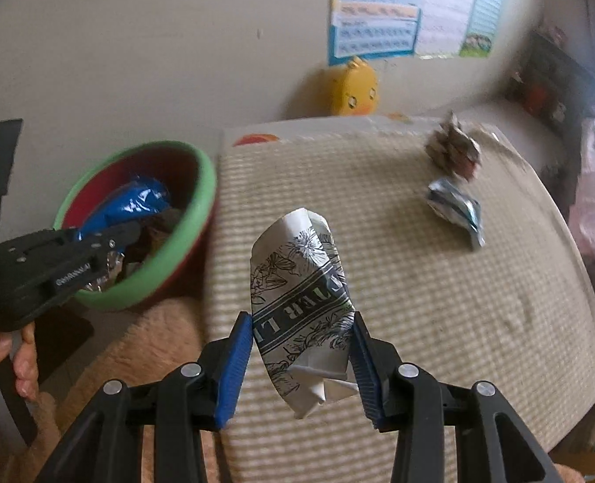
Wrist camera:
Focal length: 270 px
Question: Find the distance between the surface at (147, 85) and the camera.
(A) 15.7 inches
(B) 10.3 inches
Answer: A

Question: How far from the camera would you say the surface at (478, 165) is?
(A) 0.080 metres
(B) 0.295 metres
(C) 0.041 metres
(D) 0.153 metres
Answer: B

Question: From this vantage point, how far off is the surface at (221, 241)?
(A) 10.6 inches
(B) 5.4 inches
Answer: A

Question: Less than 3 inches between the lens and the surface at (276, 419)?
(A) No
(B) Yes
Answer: A

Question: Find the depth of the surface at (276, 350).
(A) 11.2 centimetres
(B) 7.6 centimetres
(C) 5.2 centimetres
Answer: A

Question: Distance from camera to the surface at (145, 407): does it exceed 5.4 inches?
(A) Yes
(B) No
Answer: B

